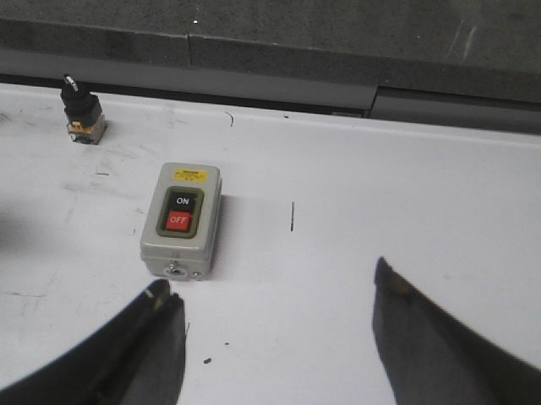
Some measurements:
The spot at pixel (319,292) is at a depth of 37.7 cm.
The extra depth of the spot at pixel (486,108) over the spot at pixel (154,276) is 13.6 cm.
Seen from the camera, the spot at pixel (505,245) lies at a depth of 42.3 cm.
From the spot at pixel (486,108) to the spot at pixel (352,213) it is 23.1 cm.
